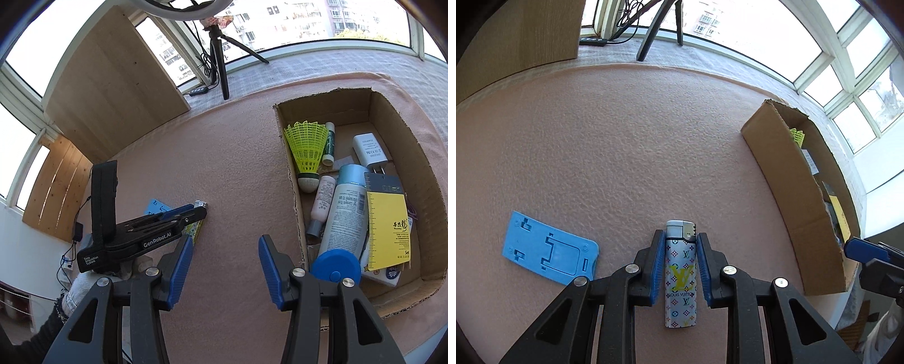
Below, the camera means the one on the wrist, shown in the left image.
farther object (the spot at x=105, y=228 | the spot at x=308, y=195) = the spot at x=308, y=195
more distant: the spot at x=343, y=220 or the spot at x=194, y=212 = the spot at x=194, y=212
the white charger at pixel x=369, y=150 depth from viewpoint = 15.3 centimetres
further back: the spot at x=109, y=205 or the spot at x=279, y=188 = the spot at x=279, y=188
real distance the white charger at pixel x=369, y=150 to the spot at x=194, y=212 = 24.4 centimetres
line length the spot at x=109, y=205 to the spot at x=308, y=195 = 22.5 centimetres
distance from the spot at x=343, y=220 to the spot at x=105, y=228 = 23.6 centimetres
